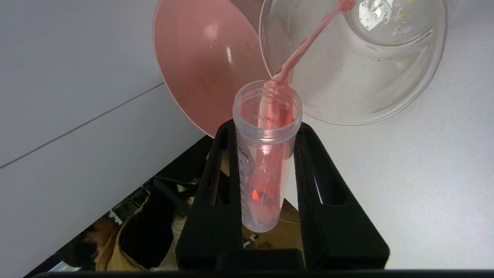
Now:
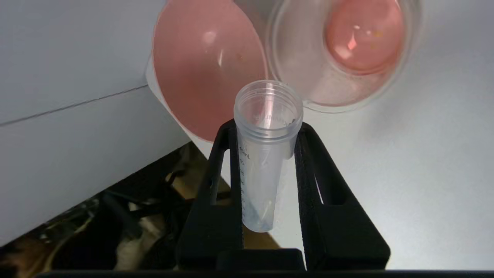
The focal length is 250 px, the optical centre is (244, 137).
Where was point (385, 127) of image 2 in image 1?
[426, 113]
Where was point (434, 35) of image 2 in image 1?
out of view
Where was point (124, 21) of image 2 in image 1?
[125, 24]
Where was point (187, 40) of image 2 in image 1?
[189, 36]
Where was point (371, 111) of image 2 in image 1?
[407, 96]
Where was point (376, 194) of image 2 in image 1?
[418, 187]
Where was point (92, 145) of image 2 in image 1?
[124, 145]
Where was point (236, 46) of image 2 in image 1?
[243, 35]
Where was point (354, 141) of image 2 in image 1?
[388, 129]
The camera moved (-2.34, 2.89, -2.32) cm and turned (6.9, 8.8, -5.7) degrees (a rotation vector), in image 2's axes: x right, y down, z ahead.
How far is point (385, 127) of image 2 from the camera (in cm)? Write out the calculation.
In image 1: (426, 113)
Lens distortion: small
With the camera's turn undone = (426, 113) rotated by (-6.9, -8.8, 5.7) degrees = (373, 159)
Disparity in y = 159 − 127 = 32 px
Pixels from centre = 159 − 137 = 22 px
Depth = (focal length × move down − pixels from centre × move ahead) / disparity = (250 × 2.89 − 22 × (-2.32)) / 32 = (722.5 − (-51.04)) / 32 = 773.54 / 32 = 24.2 cm
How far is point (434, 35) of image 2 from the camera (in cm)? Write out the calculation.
In image 1: out of view, so can't triangulate
Depth ≈ 19.4 cm
